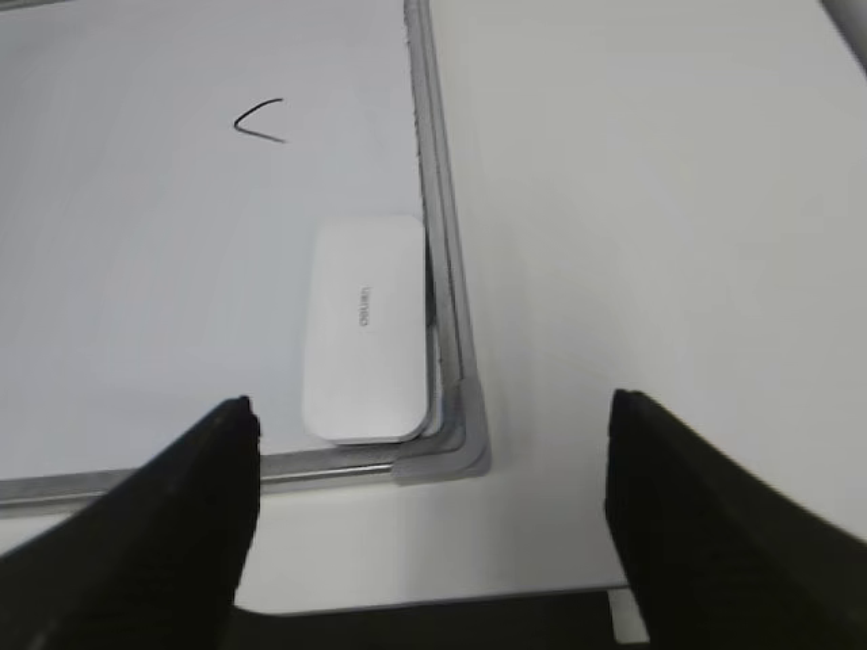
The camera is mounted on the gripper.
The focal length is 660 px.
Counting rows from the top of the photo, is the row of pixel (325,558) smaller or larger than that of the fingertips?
The row number is larger for pixel (325,558).

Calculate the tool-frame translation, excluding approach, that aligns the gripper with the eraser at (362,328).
It's 3cm left and 8cm down.

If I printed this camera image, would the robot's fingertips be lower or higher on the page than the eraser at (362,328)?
In the camera image, the robot's fingertips appear lower than the eraser at (362,328).

